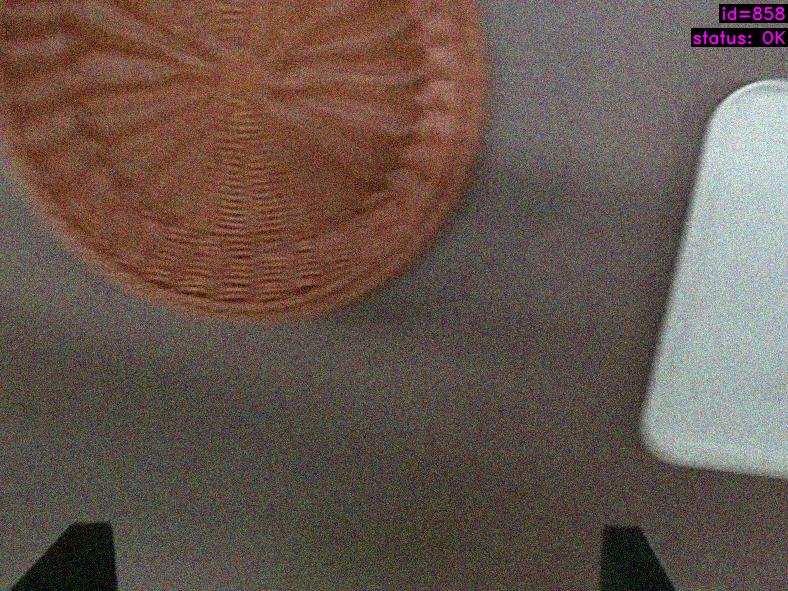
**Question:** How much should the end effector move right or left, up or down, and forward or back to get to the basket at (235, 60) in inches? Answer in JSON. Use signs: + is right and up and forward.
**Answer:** {"right_in": -4.1, "up_in": 4.9, "forward_in": 14.6}

